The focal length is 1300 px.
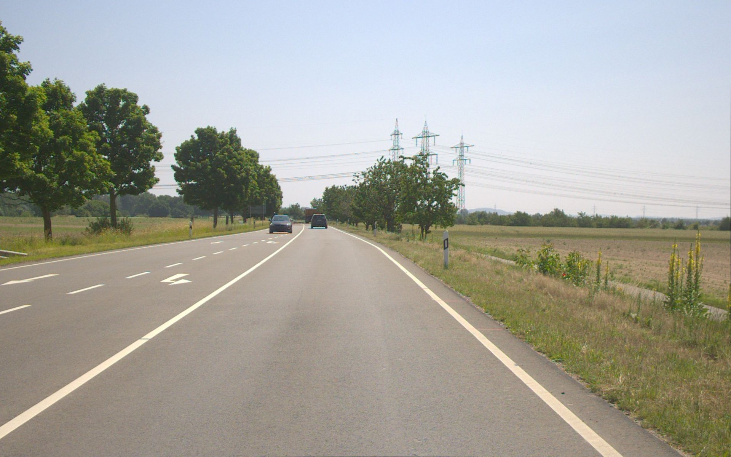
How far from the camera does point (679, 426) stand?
29.5 feet

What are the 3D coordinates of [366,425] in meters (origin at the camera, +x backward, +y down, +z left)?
(-9.19, 1.41, -0.03)

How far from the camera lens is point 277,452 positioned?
8232 millimetres

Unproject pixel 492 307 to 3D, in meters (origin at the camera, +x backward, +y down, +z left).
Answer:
(-20.59, 1.31, -2.04)

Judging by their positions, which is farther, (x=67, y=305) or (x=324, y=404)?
(x=67, y=305)

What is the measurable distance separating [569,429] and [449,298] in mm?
13737

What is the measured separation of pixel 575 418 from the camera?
9.64 m

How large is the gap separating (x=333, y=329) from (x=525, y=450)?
8.34 metres

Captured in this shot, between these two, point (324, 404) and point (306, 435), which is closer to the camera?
point (306, 435)

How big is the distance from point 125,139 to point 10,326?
54.8m

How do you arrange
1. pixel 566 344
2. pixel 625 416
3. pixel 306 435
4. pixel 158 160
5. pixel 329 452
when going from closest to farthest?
pixel 329 452, pixel 306 435, pixel 625 416, pixel 566 344, pixel 158 160

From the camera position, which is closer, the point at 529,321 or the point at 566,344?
the point at 566,344

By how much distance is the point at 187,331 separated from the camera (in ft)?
53.8

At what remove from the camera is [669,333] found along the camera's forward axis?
16424mm

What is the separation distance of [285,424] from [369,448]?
3.96ft

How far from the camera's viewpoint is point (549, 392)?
1098 centimetres

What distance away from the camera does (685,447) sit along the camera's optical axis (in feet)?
27.8

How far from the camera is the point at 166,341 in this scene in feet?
49.9

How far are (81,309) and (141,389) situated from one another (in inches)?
367

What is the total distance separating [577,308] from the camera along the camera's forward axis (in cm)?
2018

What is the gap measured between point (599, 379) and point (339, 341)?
14.3 feet

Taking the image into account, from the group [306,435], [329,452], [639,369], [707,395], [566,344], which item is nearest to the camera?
[329,452]

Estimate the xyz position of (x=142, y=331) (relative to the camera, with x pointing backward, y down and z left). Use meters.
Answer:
(-16.35, 1.34, 2.77)
